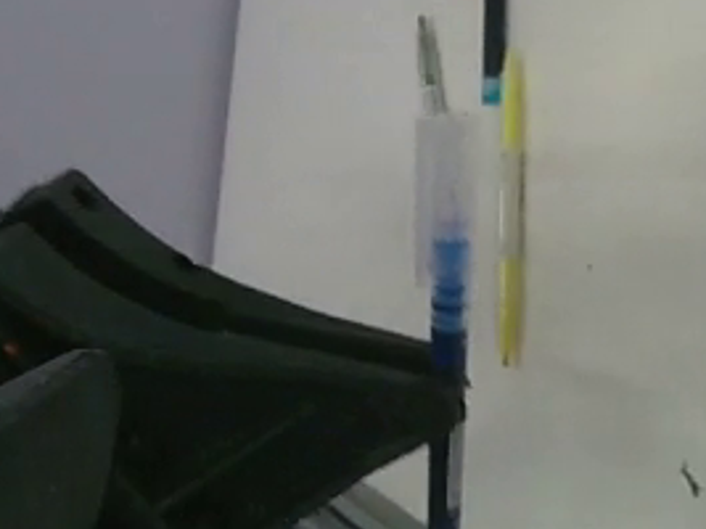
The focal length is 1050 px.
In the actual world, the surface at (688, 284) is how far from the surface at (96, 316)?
19.2 cm
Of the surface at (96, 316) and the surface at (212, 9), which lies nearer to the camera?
the surface at (96, 316)
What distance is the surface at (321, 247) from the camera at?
64.2 cm
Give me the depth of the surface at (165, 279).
28.0 cm
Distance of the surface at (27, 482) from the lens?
12.2 cm
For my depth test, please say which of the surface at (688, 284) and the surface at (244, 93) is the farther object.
the surface at (244, 93)
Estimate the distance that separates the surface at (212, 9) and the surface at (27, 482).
76.6 cm
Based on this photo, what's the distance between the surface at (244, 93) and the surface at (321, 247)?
21.0 cm
